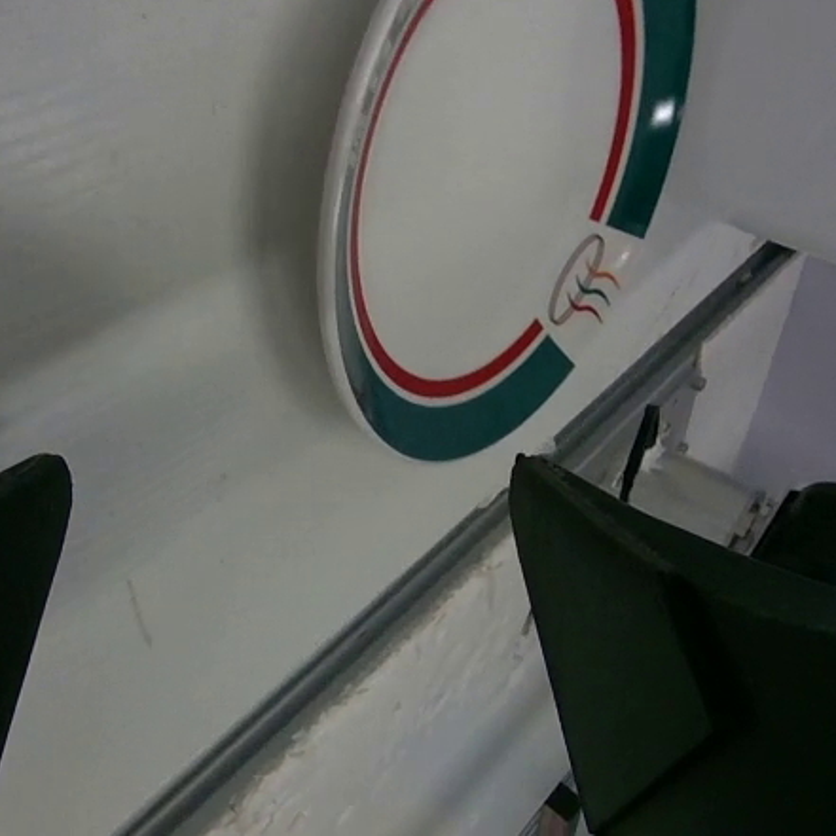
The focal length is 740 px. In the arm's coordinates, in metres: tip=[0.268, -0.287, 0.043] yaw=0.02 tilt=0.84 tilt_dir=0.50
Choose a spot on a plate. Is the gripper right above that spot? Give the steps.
Plate: pixel (510, 114)
Where the gripper would land: (146, 382)
Offset right in the image: about 0.147 m
Offset up in the image: about 0.043 m
Image right, in the arm's axes = (cos(yaw), sin(yaw)) = (cos(0.02), sin(0.02)) = (1.000, 0.020)
Image up, in the arm's axes = (-sin(yaw), cos(yaw)) = (-0.020, 1.000)
Move = offset right * image right + offset up * image up = 0.147 * (1.000, 0.020) + 0.043 * (-0.020, 1.000) = (0.146, 0.046) m
Goal = tip + move = (0.268, -0.287) + (0.146, 0.046) = (0.414, -0.241) m
Distance to move = sqrt(0.146^2 + 0.046^2) = 0.153 m
Lined up (within 0.02 m)? 0.153 >= 0.02, so no
